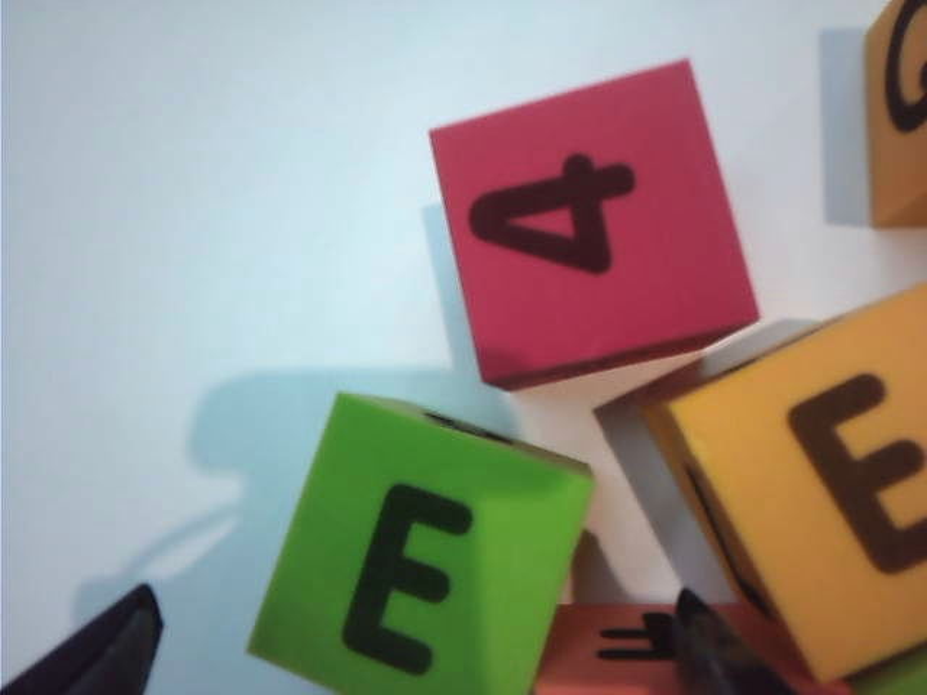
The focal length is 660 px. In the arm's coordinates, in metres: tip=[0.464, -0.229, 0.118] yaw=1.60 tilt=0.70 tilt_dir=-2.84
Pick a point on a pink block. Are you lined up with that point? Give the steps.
Pink block: at (574, 669)
Where the gripper would land, going straight down: (452, 583)
Gap right in the image ≈ 0.021 m
Gap up in the image ≈ -0.015 m
Image right, in the arm's axes = (cos(yaw), sin(yaw)) = (cos(1.60), sin(1.60)) = (-0.029, 1.000)
Image up, in the arm's axes = (-sin(yaw), cos(yaw)) = (-1.000, -0.029)
Move = gap right × image right + gap up × image up = 0.021 × (-0.029, 1.000) + (-0.015) × (-1.000, -0.029) = (0.014, 0.021) m
Target = tip + move = (0.464, -0.229) + (0.014, 0.021) = (0.478, -0.208) m
Length of the move = √(0.014² + 0.021²) = 0.025 m
Lined up (within 0.02 m)? 0.025 ≥ 0.02, so no
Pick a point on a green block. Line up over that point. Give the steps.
Green block: at (884, 674)
Where the gripper would land, going straight down: (452, 583)
Gap right in the image ≈ 0.071 m
Gap up in the image ≈ -0.011 m
Image right, in the arm's axes = (cos(yaw), sin(yaw)) = (cos(1.60), sin(1.60)) = (-0.029, 1.000)
Image up, in the arm's axes = (-sin(yaw), cos(yaw)) = (-1.000, -0.029)
Move = gap right × image right + gap up × image up = 0.071 × (-0.029, 1.000) + (-0.011) × (-1.000, -0.029) = (0.009, 0.071) m
Target = tip + move = (0.464, -0.229) + (0.009, 0.071) = (0.473, -0.158) m
Length of the move = √(0.009² + 0.071²) = 0.072 m
Lined up before moving (within 0.02 m)? 0.072 ≥ 0.02, so no
